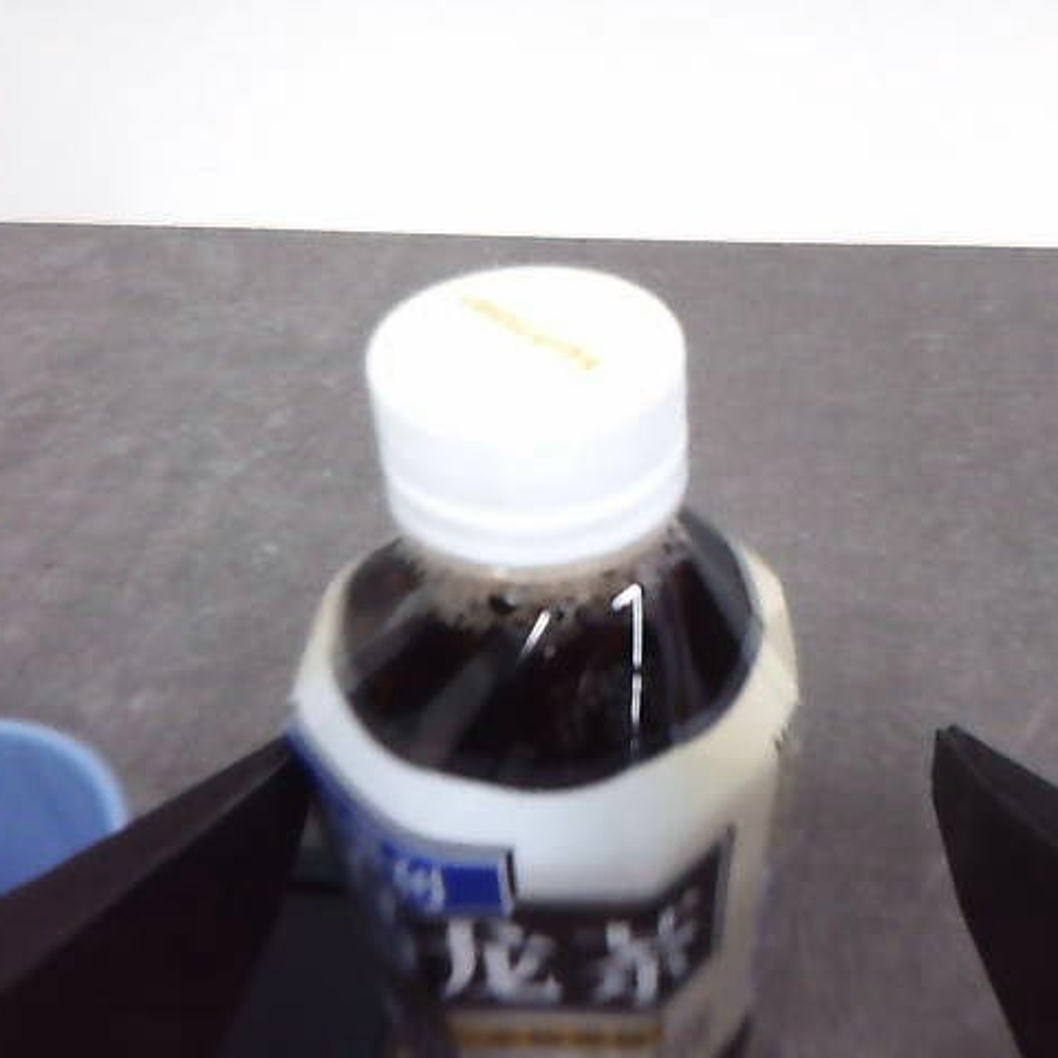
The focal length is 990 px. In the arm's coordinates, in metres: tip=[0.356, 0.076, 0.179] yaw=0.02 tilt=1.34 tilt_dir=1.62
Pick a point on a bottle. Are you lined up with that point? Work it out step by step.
Bottle: at (543, 695)
Spot straight below the gripper: (629, 764)
Offset right in the image ≈ -0.006 m
Offset up in the image ≈ -0.013 m (measured in the arm's xy plane; from this camera angle, the point appears above the landing spot)
Image right, in the arm's axes = (cos(yaw), sin(yaw)) = (cos(0.02), sin(0.02)) = (1.000, 0.020)
Image up, in the arm's axes = (-sin(yaw), cos(yaw)) = (-0.020, 1.000)
Move = offset right × image right + offset up × image up = -0.006 × (1.000, 0.020) + (-0.013) × (-0.020, 1.000) = (-0.006, -0.013) m
New position = tip + move = (0.356, 0.076) + (-0.006, -0.013) = (0.350, 0.063) m
Length of the move = √((-0.006)² + (-0.013)²) = 0.014 m
Lined up (within 0.02 m)? 0.014 < 0.02, so yes
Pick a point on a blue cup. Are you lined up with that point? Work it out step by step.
Blue cup: at (3, 799)
Spot straight below the gripper: (629, 764)
Offset right in the image ≈ -0.123 m
Offset up in the image ≈ 0.040 m (measured in the arm's xy plane; from this camera angle, the point appears below the landing spot)
Image right, in the arm's axes = (cos(yaw), sin(yaw)) = (cos(0.02), sin(0.02)) = (1.000, 0.020)
Image up, in the arm's axes = (-sin(yaw), cos(yaw)) = (-0.020, 1.000)
Move = offset right × image right + offset up × image up = -0.123 × (1.000, 0.020) + 0.040 × (-0.020, 1.000) = (-0.124, 0.038) m
New position = tip + move = (0.356, 0.076) + (-0.124, 0.038) = (0.232, 0.114) m
Length of the move = √((-0.124)² + 0.038²) = 0.130 m
Lined up (within 0.02 m)? 0.130 ≥ 0.02, so no
